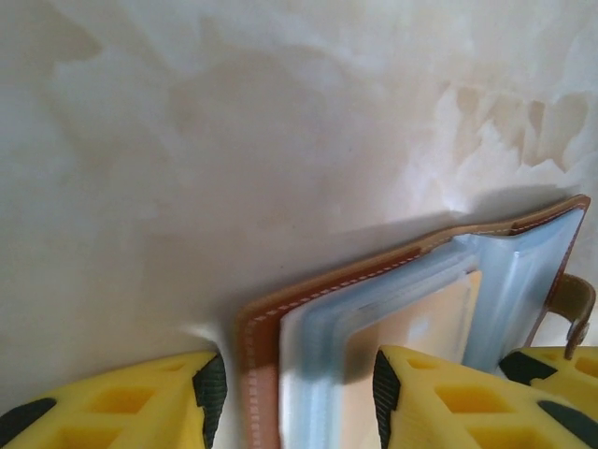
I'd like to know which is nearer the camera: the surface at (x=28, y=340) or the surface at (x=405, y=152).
the surface at (x=28, y=340)
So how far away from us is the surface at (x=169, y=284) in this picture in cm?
about 7.6 centimetres
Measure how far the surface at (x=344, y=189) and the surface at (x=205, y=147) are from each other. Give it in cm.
about 3.6 centimetres
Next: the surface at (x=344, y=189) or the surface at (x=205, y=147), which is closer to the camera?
the surface at (x=205, y=147)
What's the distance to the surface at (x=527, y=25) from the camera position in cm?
about 10.1 centimetres
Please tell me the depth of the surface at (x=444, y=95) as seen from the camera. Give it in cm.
about 9.6 centimetres
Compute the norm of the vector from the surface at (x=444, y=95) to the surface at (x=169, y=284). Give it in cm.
about 8.2 centimetres
